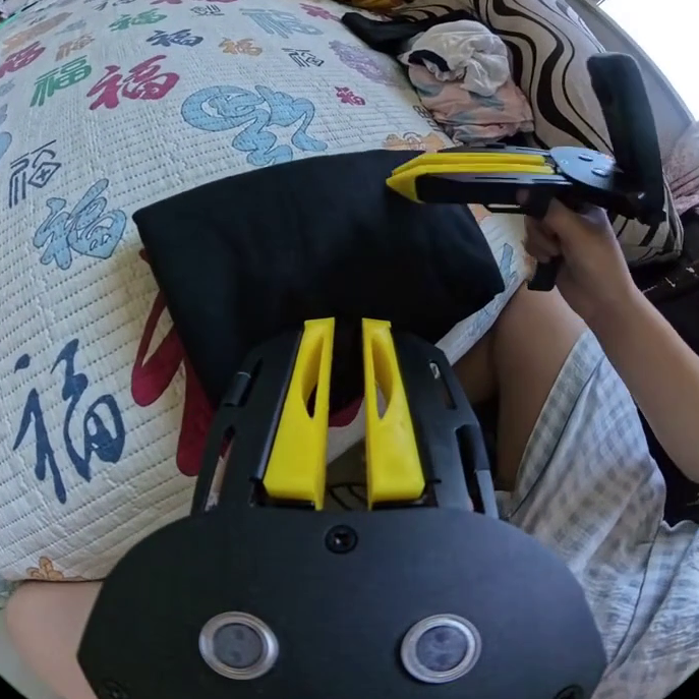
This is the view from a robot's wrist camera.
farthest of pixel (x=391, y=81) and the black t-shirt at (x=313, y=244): pixel (x=391, y=81)
